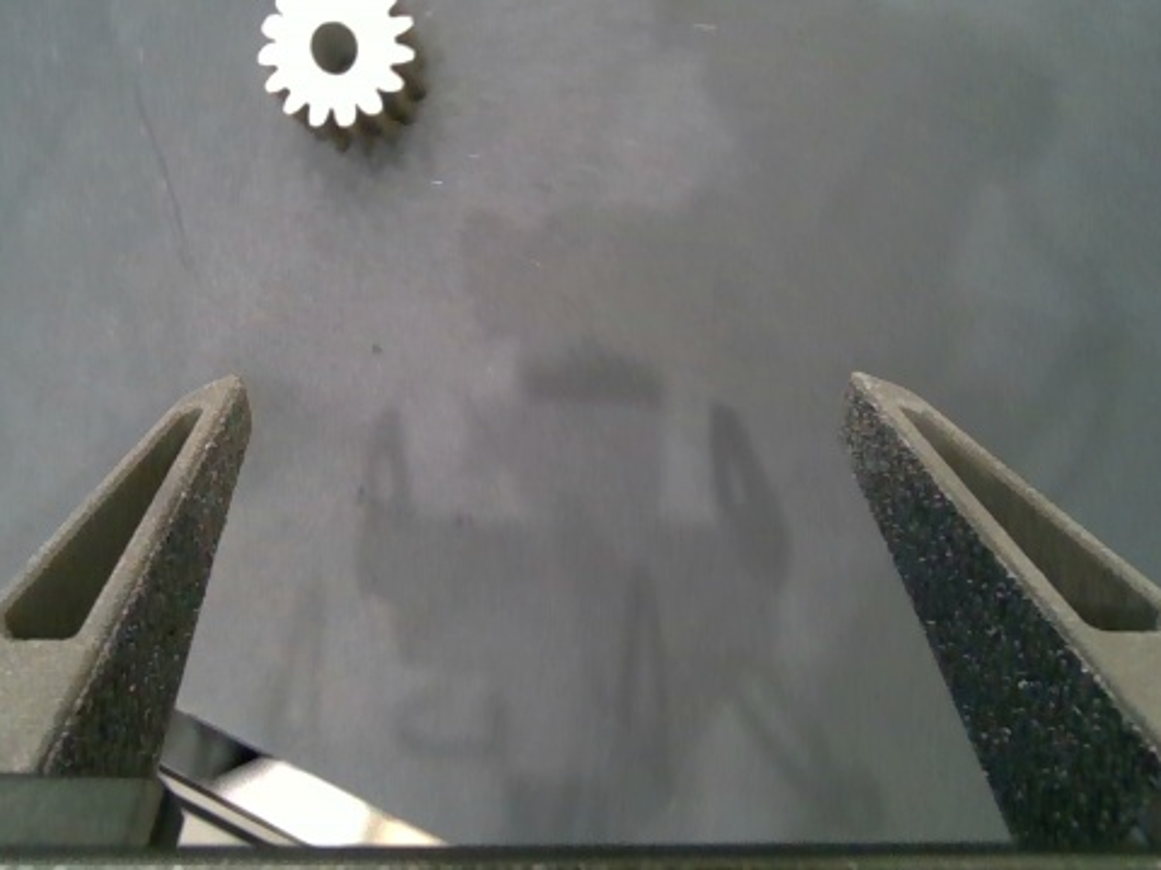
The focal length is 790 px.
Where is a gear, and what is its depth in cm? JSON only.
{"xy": [342, 51], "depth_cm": 22.0}
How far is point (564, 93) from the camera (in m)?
0.229
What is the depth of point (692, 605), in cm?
24.0
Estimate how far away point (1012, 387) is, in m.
0.222
